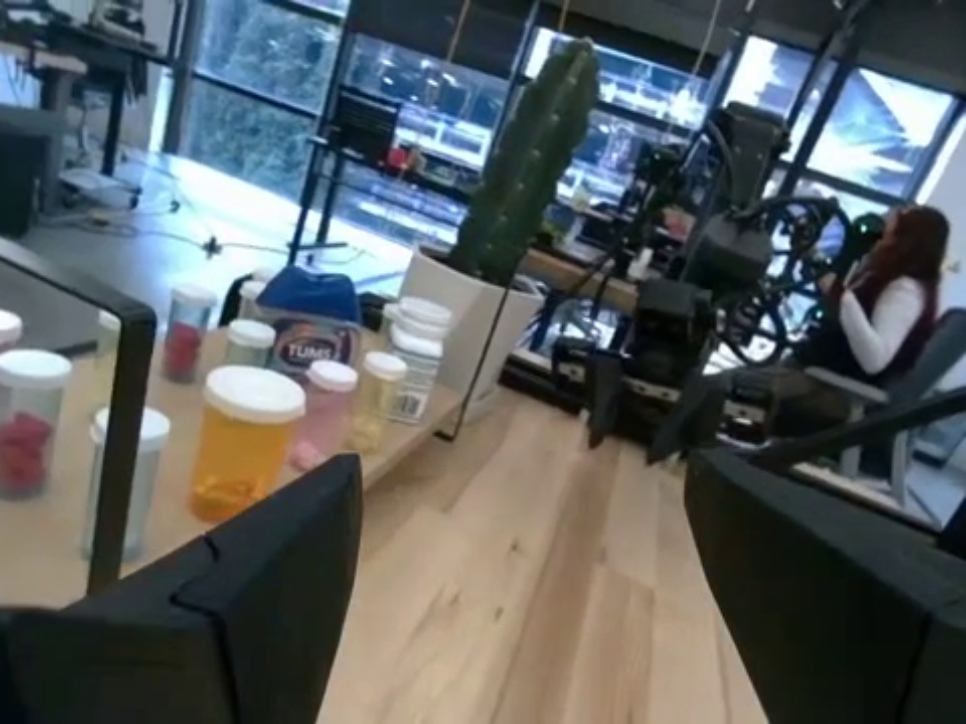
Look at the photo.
For this frame, decide whether the end effector is aligned with the yellow vial at x=254, y=401 to within 50 millimetres.
=> no
Estimate the distance between the camera and the yellow vial at x=254, y=401. No need to be exact.
=> 295 millimetres
